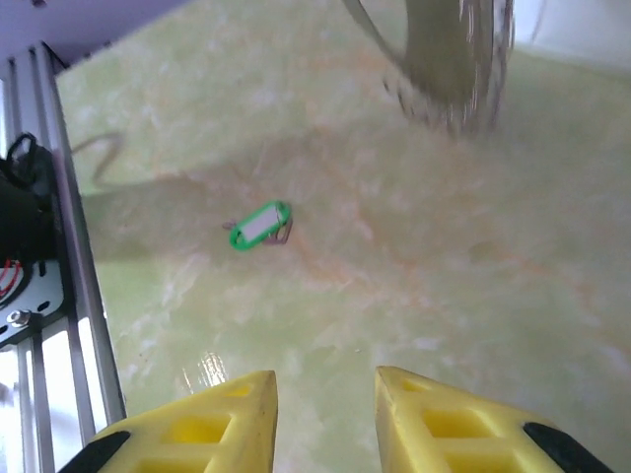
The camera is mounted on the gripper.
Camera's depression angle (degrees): 59
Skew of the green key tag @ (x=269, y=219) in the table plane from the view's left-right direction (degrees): 31
